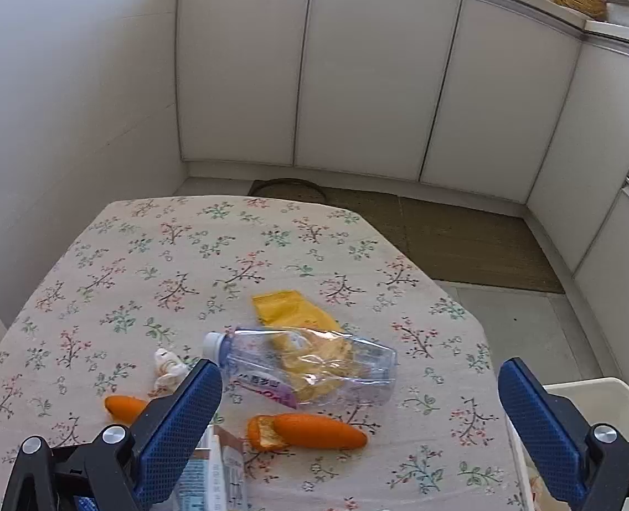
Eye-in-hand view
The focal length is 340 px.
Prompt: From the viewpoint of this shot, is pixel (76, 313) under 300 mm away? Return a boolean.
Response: false

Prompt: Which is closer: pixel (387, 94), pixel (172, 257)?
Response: pixel (172, 257)

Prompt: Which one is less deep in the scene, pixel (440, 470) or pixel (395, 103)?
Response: pixel (440, 470)

